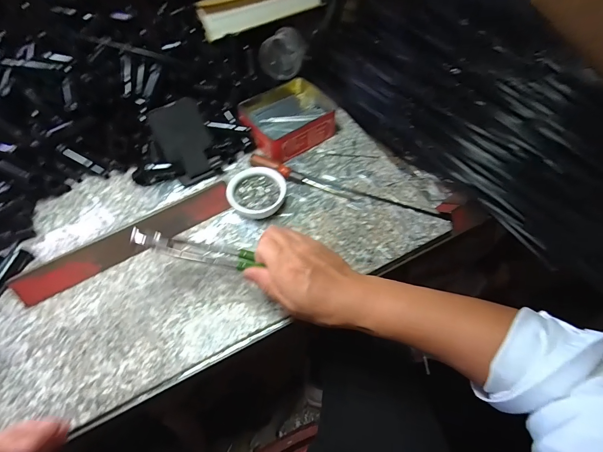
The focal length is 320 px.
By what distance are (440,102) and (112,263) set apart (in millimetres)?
484

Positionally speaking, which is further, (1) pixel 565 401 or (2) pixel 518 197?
(2) pixel 518 197

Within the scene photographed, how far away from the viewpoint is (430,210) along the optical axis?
0.434m

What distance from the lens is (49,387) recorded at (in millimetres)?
318

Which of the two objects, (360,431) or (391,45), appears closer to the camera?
(360,431)

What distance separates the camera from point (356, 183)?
46.1 cm

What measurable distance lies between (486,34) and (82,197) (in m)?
0.616

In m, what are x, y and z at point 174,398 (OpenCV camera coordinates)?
(-0.332, 0.450, 0.847)

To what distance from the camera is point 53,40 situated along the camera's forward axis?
18.79 inches

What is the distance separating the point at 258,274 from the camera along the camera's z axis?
0.313m

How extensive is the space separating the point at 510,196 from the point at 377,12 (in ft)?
1.246

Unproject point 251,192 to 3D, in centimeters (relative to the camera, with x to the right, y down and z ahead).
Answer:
(-6.7, -4.5, 43.7)

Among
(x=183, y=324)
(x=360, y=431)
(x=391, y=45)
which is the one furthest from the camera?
(x=391, y=45)

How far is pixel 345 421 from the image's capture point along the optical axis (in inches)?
18.33

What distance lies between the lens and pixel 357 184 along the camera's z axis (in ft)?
1.508

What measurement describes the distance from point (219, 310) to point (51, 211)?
0.924 feet

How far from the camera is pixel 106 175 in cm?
47.0

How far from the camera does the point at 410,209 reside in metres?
0.434

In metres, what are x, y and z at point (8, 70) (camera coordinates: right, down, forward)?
(-0.384, -0.204, 0.426)

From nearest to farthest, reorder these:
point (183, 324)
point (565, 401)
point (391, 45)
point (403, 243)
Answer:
point (565, 401) < point (183, 324) < point (403, 243) < point (391, 45)

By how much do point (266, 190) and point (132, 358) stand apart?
0.246 metres

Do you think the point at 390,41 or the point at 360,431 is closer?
the point at 360,431

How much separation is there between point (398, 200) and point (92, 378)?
40.6cm
